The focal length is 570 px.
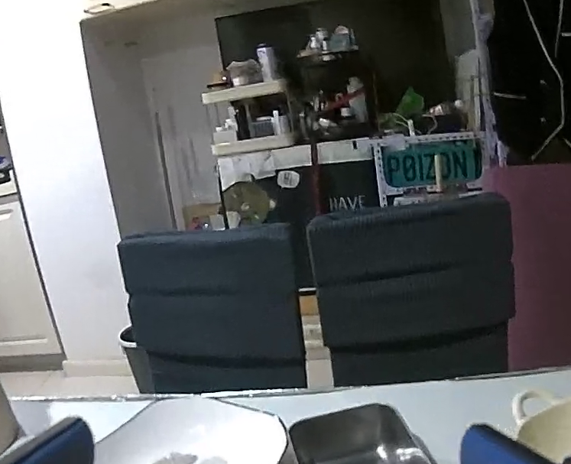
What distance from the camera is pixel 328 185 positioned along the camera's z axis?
1.999m

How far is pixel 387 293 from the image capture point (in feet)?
3.212

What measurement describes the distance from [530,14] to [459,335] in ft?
3.863

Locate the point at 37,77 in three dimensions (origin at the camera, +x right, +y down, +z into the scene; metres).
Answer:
(-0.920, -0.600, 1.955)

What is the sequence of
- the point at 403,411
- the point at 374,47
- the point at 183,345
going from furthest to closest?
1. the point at 374,47
2. the point at 183,345
3. the point at 403,411

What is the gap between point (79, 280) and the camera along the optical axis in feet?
7.135

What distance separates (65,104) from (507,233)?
164.4cm

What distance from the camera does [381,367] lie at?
1.019m

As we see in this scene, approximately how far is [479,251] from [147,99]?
179.3 cm

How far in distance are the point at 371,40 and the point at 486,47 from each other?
54.8 centimetres

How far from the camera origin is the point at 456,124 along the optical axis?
6.231 feet

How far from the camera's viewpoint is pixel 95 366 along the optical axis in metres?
2.272

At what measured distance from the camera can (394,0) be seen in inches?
81.75

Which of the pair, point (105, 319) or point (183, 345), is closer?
point (183, 345)

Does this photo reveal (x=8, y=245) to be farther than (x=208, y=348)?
Yes

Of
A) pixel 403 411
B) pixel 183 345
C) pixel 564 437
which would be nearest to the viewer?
pixel 564 437

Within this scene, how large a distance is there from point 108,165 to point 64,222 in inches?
11.59

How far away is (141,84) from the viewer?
233.5 cm

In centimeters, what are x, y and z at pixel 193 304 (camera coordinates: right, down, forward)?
(-16.8, 13.0, 102.1)

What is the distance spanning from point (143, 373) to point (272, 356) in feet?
3.777

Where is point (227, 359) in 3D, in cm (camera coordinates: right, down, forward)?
(-10.7, 23.4, 103.1)

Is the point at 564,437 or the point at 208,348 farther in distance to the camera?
the point at 208,348

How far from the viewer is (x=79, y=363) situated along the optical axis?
7.500 feet
